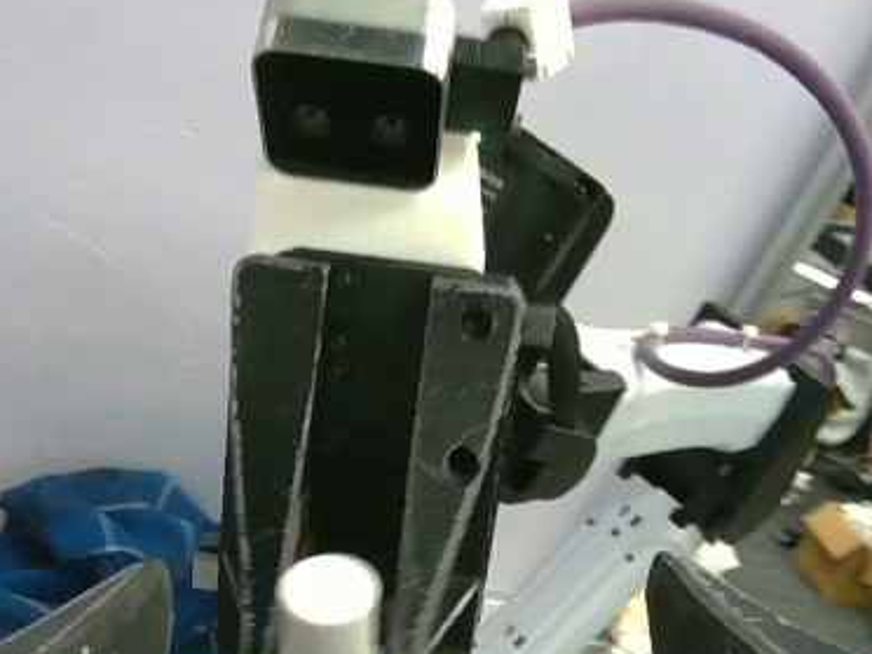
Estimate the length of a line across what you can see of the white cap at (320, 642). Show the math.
Real span ~ 1.7 cm
Opposite edges: (277, 642), (376, 642)
Apparent span = 376 - 277 = 99 px
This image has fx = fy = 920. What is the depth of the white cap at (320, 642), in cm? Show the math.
Distance = focal length * real span / apparent span = 920 * 1.7 / 99 = 15.8 cm
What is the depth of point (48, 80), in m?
0.624
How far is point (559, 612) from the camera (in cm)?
58.0
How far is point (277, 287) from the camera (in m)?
0.209
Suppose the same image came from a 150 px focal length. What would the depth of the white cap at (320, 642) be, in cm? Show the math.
Distance = focal length * real span / apparent span = 150 * 1.7 / 99 = 2.6 cm
